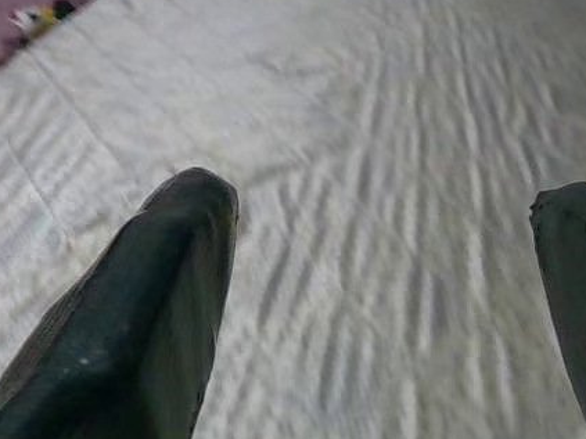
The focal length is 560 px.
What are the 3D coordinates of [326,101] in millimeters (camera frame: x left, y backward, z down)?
(-48, -809, -170)

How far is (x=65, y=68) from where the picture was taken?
888mm

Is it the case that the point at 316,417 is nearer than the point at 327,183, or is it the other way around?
the point at 316,417

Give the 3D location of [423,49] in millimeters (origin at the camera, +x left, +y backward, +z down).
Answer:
(-221, -930, -289)

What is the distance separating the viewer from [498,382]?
48.4cm

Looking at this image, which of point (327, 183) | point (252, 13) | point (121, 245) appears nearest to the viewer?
point (121, 245)

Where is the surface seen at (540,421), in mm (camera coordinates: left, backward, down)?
(-202, -458, 164)

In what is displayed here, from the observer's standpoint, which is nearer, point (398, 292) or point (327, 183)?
point (398, 292)

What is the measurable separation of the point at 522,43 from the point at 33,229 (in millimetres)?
817

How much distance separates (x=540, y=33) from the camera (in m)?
0.978

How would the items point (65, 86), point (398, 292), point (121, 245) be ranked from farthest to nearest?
1. point (65, 86)
2. point (398, 292)
3. point (121, 245)

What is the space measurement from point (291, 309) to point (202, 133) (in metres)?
0.312

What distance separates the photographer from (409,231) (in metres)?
0.616

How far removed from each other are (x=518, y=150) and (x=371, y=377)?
1.311ft

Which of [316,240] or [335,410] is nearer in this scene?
[335,410]

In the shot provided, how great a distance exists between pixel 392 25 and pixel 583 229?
0.993m

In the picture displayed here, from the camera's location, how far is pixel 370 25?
0.997 metres

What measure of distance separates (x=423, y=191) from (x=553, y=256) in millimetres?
583

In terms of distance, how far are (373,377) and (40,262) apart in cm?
35.1

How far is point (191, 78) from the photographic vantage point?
2.826 feet

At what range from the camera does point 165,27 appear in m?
0.990

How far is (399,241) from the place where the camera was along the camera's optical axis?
1.988 ft

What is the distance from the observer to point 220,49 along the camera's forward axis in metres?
0.928
